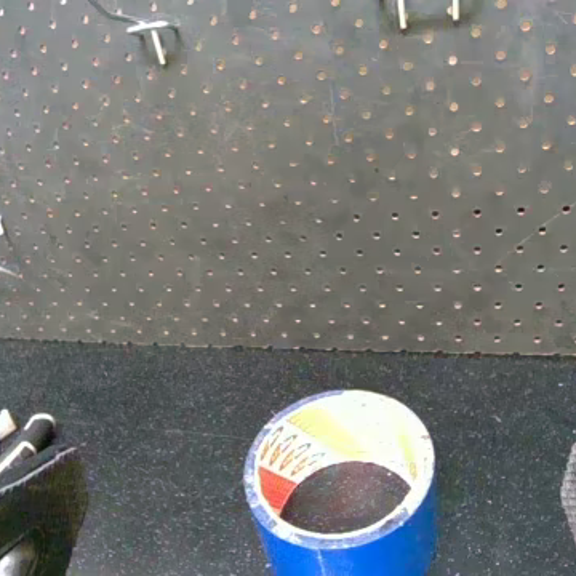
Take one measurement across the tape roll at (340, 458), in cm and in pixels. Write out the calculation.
Real size ~ 8.3 cm
Opposite edges: (245, 483), (434, 483)
Apparent size = 434 - 245 = 189 px
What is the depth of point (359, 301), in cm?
37.9
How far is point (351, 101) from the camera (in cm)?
32.1
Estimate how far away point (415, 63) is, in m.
0.303
